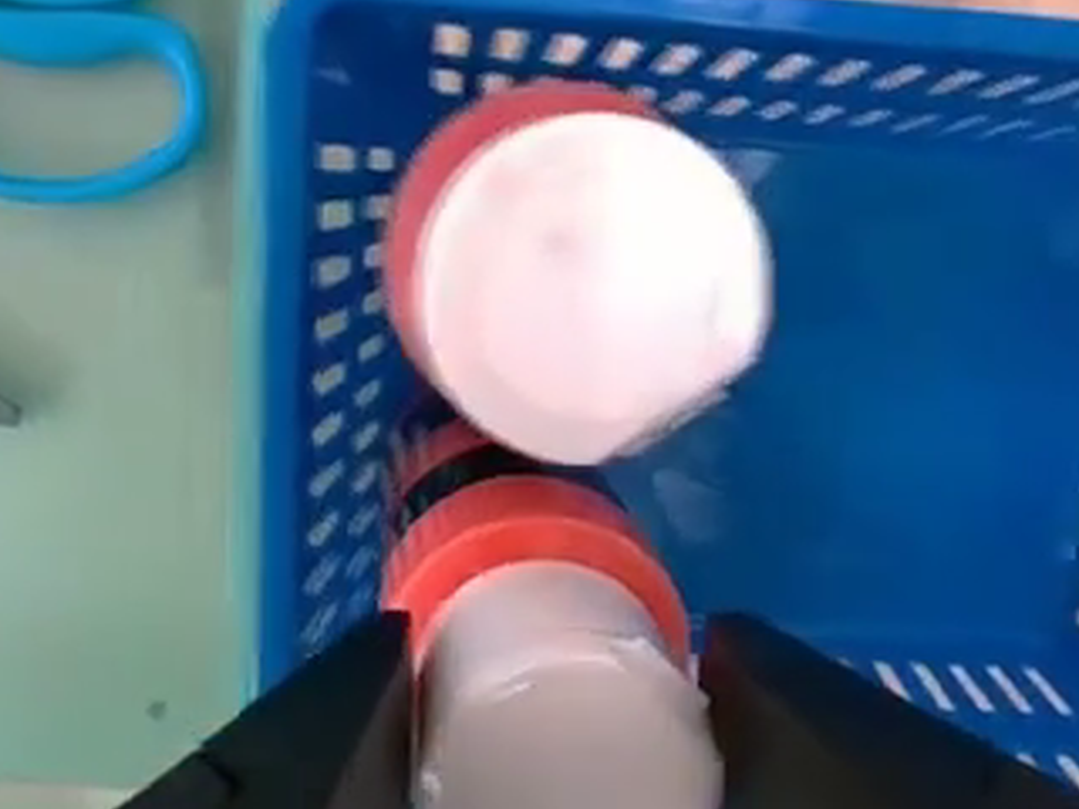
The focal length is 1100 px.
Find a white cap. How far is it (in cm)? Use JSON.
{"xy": [595, 251], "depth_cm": 8.1}
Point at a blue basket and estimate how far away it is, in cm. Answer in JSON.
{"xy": [1067, 480], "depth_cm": 19.3}
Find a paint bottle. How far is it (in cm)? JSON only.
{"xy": [571, 773], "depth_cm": 9.3}
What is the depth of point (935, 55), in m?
0.124
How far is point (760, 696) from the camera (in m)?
0.089
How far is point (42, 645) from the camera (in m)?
0.196
